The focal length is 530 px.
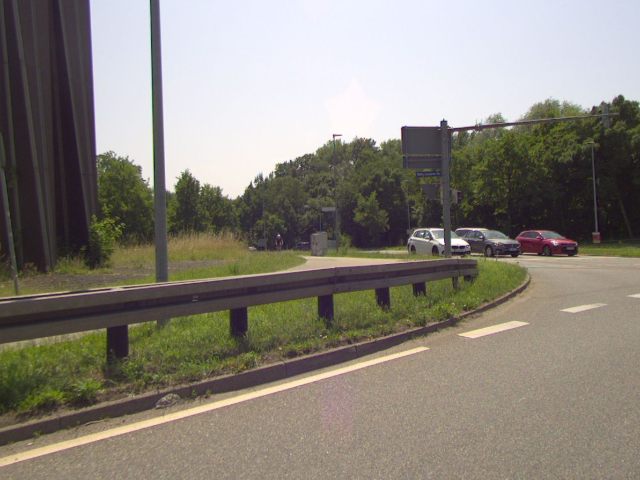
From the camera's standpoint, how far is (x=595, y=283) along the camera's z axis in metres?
12.6

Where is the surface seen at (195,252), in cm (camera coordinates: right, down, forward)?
(-510, 50, 2166)

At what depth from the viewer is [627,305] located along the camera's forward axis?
926cm

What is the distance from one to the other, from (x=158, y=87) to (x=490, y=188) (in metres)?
49.2

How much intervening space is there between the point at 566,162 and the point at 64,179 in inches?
1739

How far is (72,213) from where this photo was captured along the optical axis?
1728 cm

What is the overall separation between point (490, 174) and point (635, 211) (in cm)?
1406

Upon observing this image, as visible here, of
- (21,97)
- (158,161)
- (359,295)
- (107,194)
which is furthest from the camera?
(107,194)

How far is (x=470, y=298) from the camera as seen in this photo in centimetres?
824

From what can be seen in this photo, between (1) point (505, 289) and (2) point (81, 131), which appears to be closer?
(1) point (505, 289)

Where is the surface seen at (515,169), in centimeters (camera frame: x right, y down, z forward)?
(1901, -668, 5230)

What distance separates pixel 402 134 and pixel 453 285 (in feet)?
41.5

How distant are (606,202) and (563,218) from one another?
11.0 metres

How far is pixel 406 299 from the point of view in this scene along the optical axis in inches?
320

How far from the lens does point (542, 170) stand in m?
50.4

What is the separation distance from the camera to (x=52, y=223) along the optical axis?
685 inches

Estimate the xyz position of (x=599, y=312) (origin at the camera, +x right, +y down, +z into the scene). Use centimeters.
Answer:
(437, 109, 852)

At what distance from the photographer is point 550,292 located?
10910mm

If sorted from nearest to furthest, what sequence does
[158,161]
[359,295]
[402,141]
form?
1. [158,161]
2. [359,295]
3. [402,141]

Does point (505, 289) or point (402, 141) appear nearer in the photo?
point (505, 289)

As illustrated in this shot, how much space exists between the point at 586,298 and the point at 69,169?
15235 mm

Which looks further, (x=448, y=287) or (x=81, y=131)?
(x=81, y=131)

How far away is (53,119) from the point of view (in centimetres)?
1702
